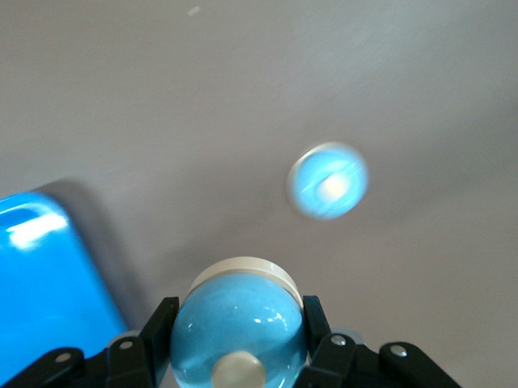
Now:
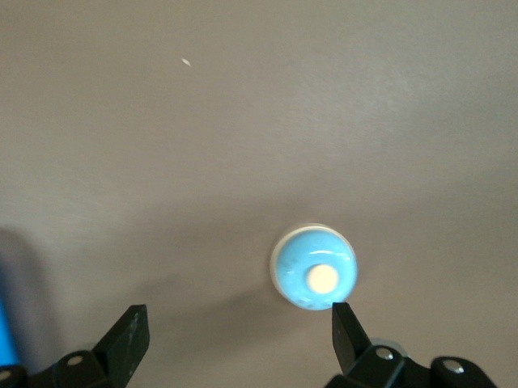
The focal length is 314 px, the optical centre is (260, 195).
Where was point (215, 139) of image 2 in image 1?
[229, 80]
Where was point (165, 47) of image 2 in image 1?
out of view
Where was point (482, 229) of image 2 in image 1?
[481, 136]
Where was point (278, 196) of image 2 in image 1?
[290, 125]
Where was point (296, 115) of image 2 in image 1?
[299, 48]
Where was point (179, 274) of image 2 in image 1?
[212, 202]
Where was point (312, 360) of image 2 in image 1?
[332, 264]
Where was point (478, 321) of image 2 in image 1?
[478, 219]
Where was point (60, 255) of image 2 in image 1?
[113, 196]
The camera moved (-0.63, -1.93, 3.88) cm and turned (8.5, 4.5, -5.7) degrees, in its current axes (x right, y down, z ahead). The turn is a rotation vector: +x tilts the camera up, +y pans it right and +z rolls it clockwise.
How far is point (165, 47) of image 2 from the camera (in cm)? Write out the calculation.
Match in image 1: out of view, so can't triangulate
Depth by eye ~ 24.2 cm
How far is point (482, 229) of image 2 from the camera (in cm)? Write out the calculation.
Match in image 1: (481, 136)
Lens distortion: small
Corrected for the turn = (481, 136) rotated by (-8.5, -4.5, 5.7) degrees = (446, 205)
Parallax in x = 446 - 482 = -36 px
Pixels from centre = 446 - 260 = 186 px
Depth = (focal length * move right - pixels from centre * move ahead) / parallax = (314 * (-0.63) - 186 * 3.88) / (-36) = (-197.82 - 721.68) / (-36) = -919.5 / (-36) = 25.5 cm
